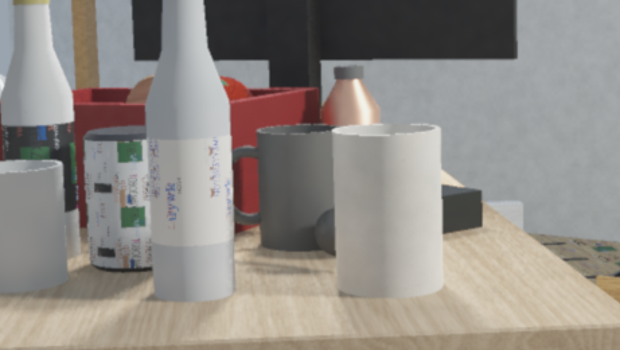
Seen from the camera, the bottle at pixel 188,155 lies at a depth of 31.1 inches.
Measured from the camera, the farther of the spot at pixel 153,218 and the mug at pixel 291,185 is the mug at pixel 291,185.
The distance separating the bottle at pixel 188,155 and the spot at pixel 249,46 is roughly 22.2 inches.
The distance of the mug at pixel 291,185 from the spot at pixel 153,218 is about 6.9 inches.
Straight-line distance, the spot at pixel 254,242 to the spot at pixel 170,255: 8.1 inches.
The depth of the spot at pixel 249,46 is 52.6 inches.
For the spot at pixel 186,339 versus the spot at pixel 416,50, the deeper object is the spot at pixel 416,50.
